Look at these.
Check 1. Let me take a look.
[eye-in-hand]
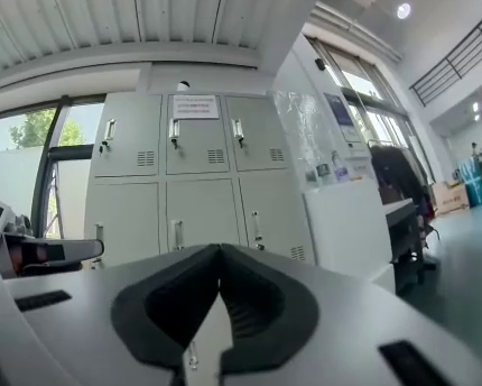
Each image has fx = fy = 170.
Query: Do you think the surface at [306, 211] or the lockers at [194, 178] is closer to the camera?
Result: lockers at [194, 178]
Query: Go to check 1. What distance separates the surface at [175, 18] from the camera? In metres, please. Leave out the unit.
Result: 0.942
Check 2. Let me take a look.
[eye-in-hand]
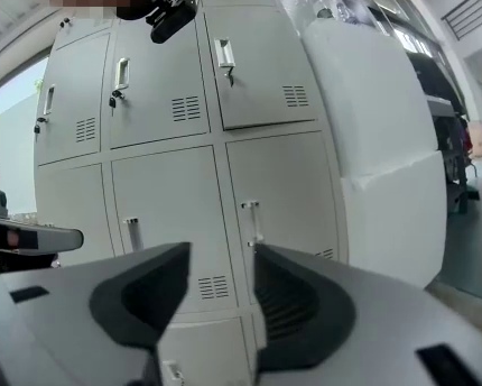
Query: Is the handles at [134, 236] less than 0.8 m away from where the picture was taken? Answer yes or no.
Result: Yes.
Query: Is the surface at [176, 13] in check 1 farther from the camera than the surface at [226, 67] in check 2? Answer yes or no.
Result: Yes.
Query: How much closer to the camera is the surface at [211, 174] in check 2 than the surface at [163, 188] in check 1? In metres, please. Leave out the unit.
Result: 0.216
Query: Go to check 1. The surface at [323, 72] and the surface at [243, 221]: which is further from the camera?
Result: surface at [323, 72]
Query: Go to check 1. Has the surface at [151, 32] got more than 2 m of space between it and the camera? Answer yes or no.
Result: No.
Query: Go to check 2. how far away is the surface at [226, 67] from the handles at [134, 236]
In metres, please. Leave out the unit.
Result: 0.493
